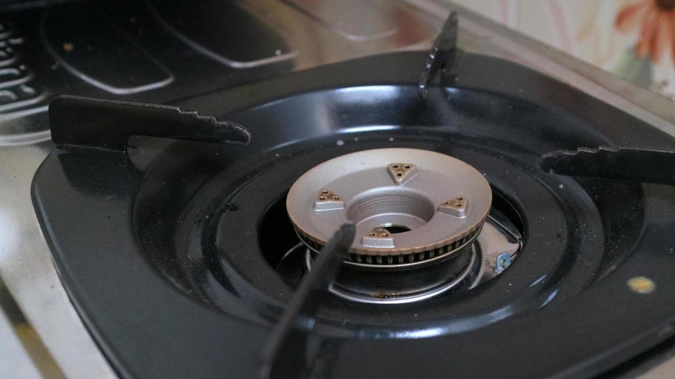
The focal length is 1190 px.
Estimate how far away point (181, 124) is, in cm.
54.7
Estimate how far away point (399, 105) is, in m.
0.639
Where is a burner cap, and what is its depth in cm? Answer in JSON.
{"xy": [393, 204], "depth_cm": 58.1}
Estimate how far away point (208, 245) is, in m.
0.542
